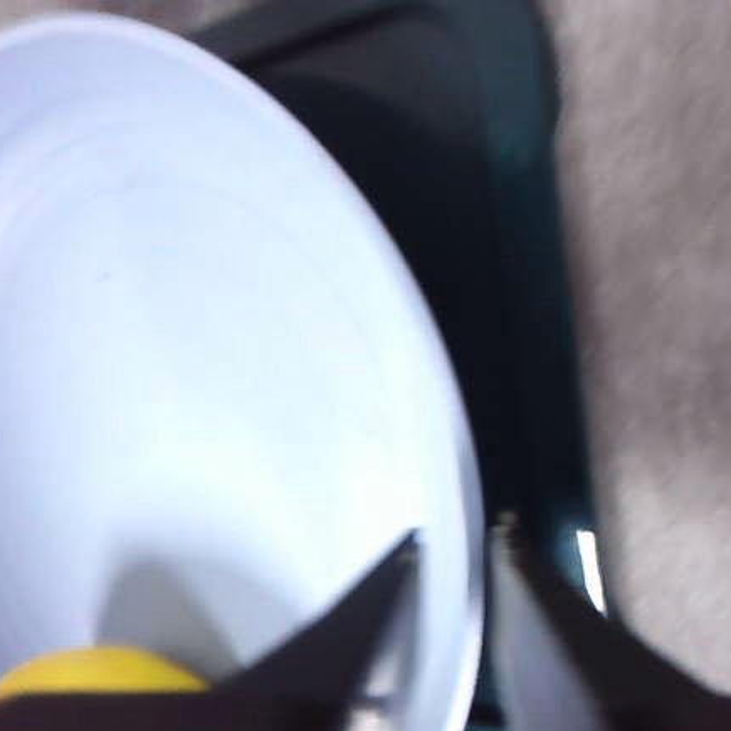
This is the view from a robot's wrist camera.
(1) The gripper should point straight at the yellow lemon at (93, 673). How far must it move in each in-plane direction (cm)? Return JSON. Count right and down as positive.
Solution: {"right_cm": -9.8, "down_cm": 6.9}
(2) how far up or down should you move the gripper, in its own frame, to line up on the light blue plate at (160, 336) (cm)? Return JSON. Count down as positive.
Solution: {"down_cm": -1.9}
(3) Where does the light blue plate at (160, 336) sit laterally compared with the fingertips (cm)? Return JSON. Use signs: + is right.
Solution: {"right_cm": -7.4}
